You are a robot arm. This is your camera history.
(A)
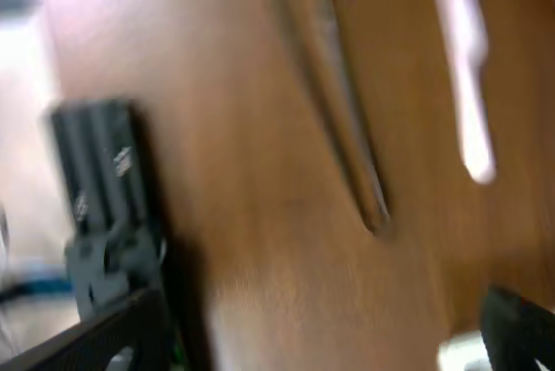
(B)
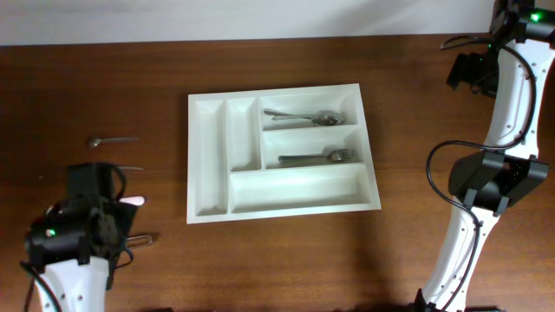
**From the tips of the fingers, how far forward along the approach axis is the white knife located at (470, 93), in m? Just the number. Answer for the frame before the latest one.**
0.21

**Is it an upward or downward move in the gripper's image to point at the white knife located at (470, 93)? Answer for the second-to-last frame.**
up

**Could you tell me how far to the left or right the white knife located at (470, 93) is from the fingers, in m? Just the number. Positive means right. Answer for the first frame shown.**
+0.12

